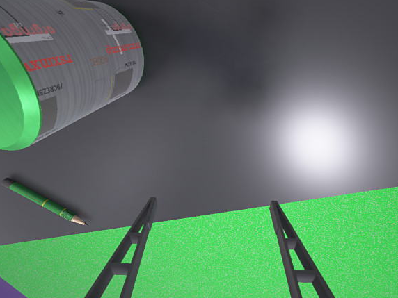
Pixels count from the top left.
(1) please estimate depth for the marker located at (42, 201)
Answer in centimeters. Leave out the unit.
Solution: 32.2
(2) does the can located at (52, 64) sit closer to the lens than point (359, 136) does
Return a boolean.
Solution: True
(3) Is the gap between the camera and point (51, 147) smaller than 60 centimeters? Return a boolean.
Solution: True
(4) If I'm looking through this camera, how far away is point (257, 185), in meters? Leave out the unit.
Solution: 0.223
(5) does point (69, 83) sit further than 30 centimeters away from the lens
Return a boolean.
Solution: False
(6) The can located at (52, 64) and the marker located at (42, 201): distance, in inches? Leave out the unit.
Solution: 11.6
